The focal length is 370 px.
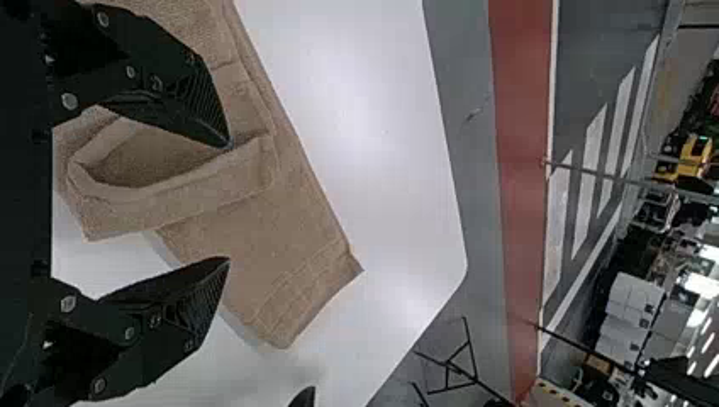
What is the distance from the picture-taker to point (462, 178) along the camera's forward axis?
2.461 metres

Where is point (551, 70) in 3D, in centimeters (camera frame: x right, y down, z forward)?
(152.1, -104.3, 288.6)

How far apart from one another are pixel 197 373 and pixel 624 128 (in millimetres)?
6325

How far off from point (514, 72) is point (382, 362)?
7.821ft

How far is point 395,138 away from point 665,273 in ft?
28.797

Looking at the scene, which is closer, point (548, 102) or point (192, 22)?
point (192, 22)

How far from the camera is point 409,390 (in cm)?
277.5

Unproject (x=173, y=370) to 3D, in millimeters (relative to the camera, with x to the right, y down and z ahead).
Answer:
(-197, 179, 386)

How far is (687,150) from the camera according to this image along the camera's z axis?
7089mm

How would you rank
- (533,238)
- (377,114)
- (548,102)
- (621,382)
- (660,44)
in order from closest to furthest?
1. (377,114)
2. (548,102)
3. (533,238)
4. (660,44)
5. (621,382)

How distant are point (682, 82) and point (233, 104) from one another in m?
9.553

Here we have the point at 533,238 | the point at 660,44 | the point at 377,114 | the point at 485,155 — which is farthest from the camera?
the point at 660,44

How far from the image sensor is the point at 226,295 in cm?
38.9

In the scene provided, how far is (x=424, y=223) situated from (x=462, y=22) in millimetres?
1685

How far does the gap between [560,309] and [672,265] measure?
11.077 feet

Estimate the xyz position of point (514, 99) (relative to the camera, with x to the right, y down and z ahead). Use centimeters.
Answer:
(110.7, -73.6, 261.6)

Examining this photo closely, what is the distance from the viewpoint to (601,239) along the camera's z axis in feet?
20.322

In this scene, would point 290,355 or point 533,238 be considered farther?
point 533,238

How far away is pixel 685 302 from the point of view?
6226 millimetres

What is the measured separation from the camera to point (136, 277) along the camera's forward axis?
1.080 ft

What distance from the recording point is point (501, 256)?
329.0 cm

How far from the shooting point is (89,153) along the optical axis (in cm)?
25.2

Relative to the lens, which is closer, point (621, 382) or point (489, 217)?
point (489, 217)
